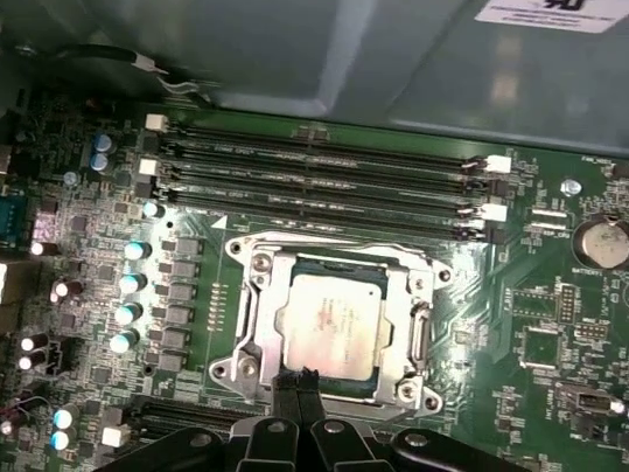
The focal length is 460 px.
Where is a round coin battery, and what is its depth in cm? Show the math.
Location: (602, 241)
Edge pixels: (603, 214), (603, 269)
Apparent span = 269 − 214 = 55 px
Actual span ≈ 2.4 cm
Depth = focal length × actual span / apparent span = 460 × 2.4 / 55 = 20.1 cm
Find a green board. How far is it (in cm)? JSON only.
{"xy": [553, 307], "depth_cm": 20.3}
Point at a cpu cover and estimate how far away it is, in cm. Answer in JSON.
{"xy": [420, 326], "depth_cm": 20.1}
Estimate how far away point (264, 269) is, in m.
0.20
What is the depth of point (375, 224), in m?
0.21
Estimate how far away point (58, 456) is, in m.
0.21
